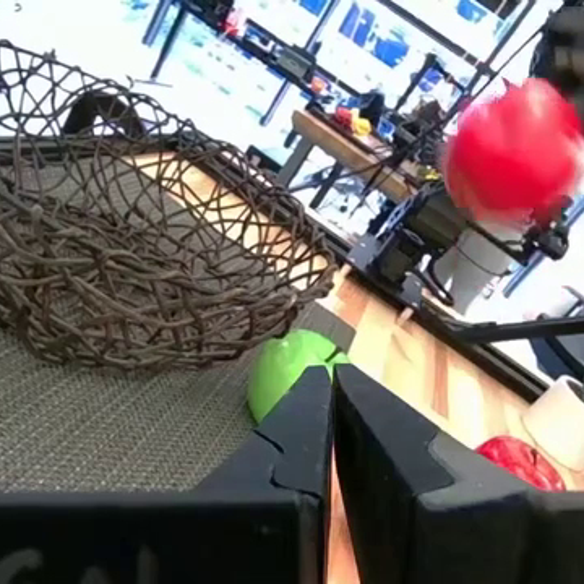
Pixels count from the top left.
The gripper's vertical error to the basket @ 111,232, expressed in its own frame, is 5.2 cm down.
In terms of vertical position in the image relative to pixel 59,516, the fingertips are further up.
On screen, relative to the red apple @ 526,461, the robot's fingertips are higher.
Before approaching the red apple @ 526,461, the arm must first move 18.2 cm to the right and 20.6 cm down.
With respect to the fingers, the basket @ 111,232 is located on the left.
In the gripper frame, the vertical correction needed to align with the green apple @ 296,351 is 10.3 cm down.
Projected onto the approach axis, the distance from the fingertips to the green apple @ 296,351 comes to 23.2 cm.
